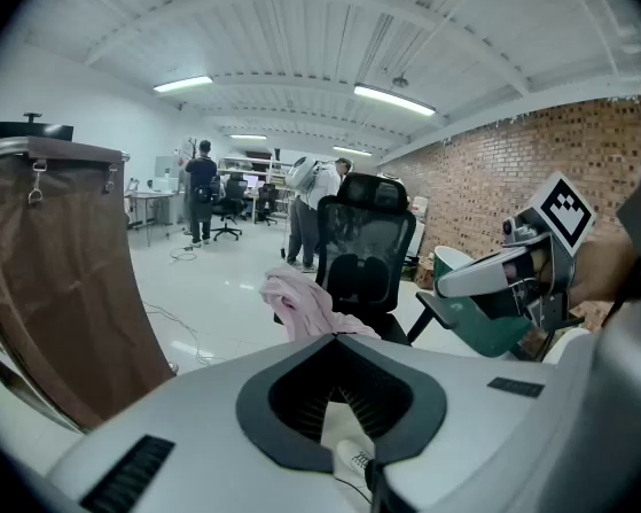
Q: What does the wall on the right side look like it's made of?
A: It looks like it's made of brick.
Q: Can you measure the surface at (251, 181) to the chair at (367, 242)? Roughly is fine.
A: The surface at (251, 181) and the chair at (367, 242) sit about 4.9 m from each other.
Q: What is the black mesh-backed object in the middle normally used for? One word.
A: sitting
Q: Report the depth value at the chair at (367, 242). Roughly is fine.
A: The chair at (367, 242) lies at roughly 0.8 m from the camera.
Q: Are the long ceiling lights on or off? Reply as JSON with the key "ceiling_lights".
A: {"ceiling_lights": "on"}
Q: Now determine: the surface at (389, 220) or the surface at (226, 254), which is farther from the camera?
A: Ranking the surface at (389, 220) and the surface at (226, 254) by depth, the farther comes out as the surface at (226, 254).
